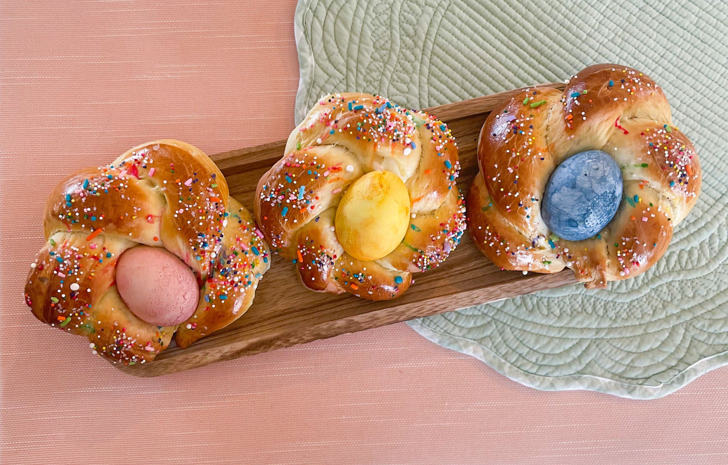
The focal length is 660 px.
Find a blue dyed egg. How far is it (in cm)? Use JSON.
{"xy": [582, 195], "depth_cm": 38.3}
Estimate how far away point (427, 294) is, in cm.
42.8
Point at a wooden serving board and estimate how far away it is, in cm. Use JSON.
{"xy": [351, 313], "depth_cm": 42.8}
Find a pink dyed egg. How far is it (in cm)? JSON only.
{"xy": [157, 285], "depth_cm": 38.2}
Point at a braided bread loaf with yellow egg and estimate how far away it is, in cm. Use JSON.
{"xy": [363, 196], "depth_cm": 38.2}
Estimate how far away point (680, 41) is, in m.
0.477
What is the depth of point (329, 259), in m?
0.400
